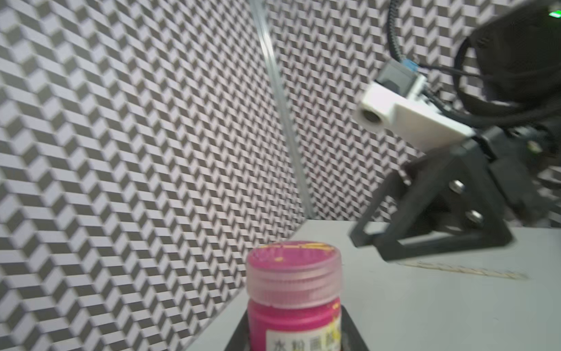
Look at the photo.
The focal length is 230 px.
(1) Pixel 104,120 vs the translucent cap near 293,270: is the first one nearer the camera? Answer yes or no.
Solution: No
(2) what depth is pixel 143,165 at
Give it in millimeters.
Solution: 461 mm
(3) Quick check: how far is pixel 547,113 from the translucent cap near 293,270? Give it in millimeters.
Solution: 229 mm
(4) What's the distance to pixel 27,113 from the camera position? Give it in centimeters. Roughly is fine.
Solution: 35 cm
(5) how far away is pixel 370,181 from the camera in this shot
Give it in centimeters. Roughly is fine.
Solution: 73 cm
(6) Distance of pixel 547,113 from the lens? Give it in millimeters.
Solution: 167 mm
